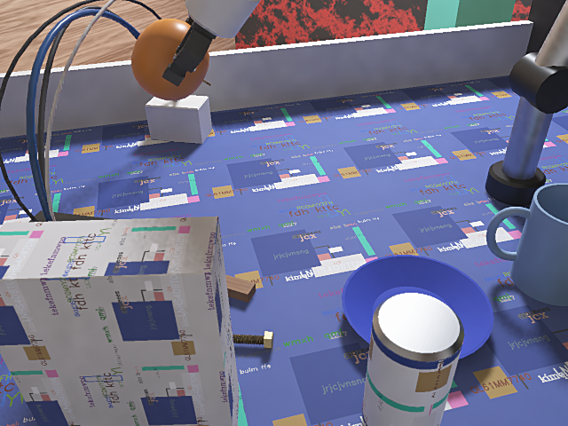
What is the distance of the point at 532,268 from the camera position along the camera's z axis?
21.47 inches

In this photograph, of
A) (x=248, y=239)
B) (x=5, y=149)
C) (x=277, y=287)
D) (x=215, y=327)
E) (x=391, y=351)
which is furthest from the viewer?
(x=5, y=149)

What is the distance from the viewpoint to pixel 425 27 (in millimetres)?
1981

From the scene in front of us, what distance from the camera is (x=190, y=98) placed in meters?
0.86

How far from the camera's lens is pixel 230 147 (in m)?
0.85

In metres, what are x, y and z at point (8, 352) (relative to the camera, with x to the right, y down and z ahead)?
(-0.184, 0.093, 0.342)

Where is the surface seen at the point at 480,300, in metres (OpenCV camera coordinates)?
(0.204, 0.091, 0.532)

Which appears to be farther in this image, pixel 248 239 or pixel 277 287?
pixel 248 239

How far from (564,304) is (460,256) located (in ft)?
0.40

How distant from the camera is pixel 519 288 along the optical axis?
1.874 ft

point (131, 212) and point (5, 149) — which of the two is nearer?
point (131, 212)

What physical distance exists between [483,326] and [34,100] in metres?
0.51

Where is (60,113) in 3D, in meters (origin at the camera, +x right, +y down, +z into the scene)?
(-0.393, -0.176, 0.900)

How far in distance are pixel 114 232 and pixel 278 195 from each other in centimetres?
40.9

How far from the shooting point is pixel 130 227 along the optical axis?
34.4 centimetres

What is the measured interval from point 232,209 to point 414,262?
26.0 centimetres

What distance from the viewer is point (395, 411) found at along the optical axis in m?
0.39

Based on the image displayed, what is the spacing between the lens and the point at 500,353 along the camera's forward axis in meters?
0.50

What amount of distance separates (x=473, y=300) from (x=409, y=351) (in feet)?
0.70

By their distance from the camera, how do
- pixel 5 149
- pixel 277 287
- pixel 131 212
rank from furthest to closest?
pixel 5 149 → pixel 131 212 → pixel 277 287

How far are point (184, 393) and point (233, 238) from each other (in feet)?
0.98

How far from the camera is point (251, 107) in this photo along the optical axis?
0.98m
